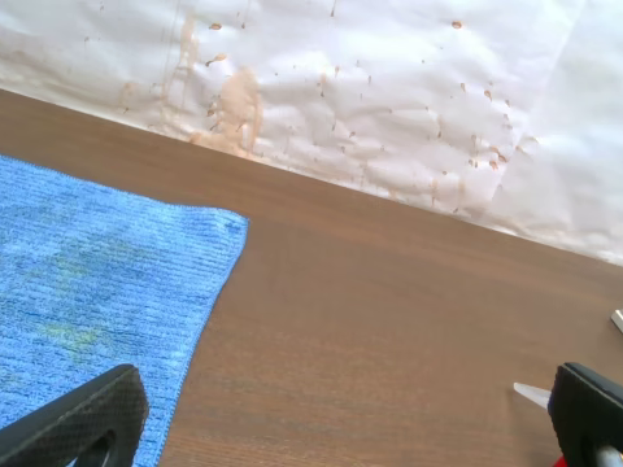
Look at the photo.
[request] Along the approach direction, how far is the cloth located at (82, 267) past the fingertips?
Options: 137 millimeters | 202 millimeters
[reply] 202 millimeters
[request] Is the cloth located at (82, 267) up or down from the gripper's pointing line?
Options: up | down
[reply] down
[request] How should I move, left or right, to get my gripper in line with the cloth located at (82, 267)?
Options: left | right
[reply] left
